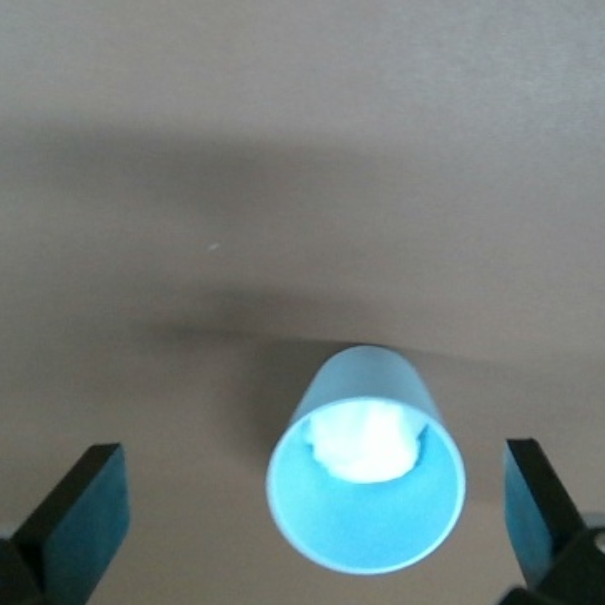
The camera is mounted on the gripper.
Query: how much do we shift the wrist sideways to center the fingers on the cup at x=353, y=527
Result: right 9 millimetres
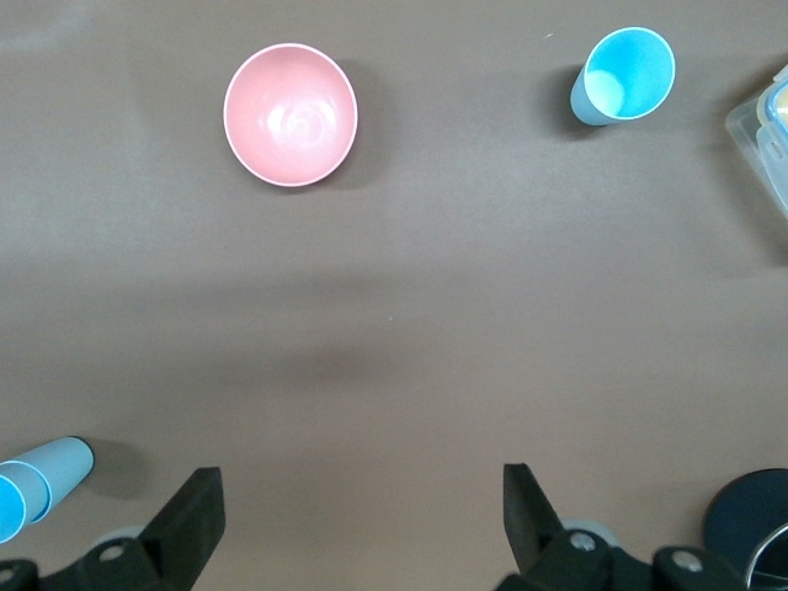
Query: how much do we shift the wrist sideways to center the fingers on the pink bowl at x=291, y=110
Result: left 96 millimetres
